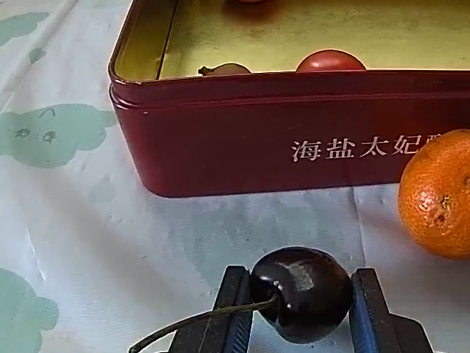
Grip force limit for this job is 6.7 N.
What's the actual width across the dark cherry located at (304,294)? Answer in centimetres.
2.3 centimetres

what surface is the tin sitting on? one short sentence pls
It is on a pale table covering with light green cartoon shapes.

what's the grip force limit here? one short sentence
The grip force limit is 6.7 N.

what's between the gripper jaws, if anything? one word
cherry

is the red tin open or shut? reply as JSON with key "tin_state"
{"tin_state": "open"}

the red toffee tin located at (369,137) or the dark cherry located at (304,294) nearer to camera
the dark cherry

